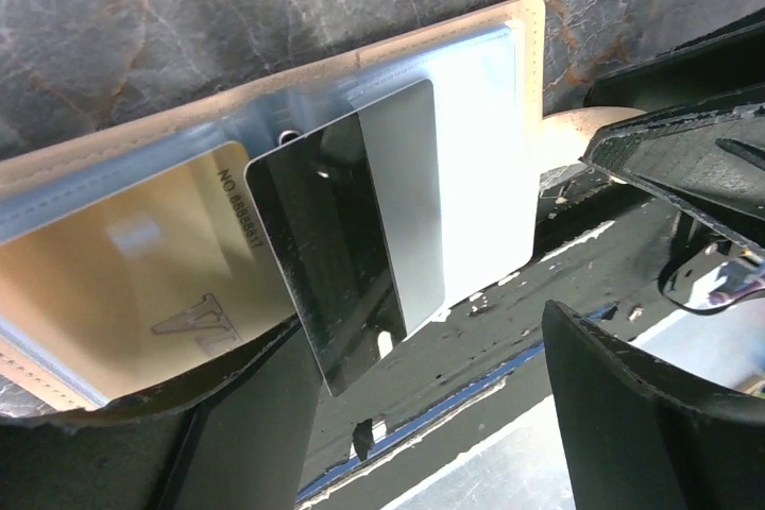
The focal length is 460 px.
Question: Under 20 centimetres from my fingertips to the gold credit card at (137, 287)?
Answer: Yes

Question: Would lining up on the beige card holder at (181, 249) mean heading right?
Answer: No

